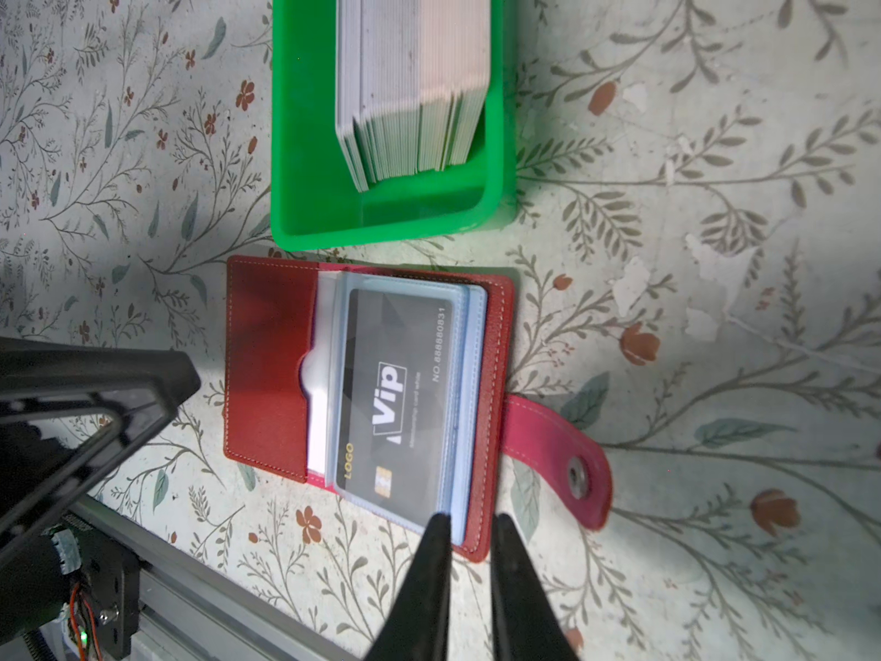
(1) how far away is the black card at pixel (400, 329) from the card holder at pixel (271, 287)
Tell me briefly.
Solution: ~80 mm
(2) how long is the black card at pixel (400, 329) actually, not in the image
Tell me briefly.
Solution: It measures roughly 86 mm.
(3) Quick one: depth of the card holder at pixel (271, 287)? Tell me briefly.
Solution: Its depth is about 186 mm.
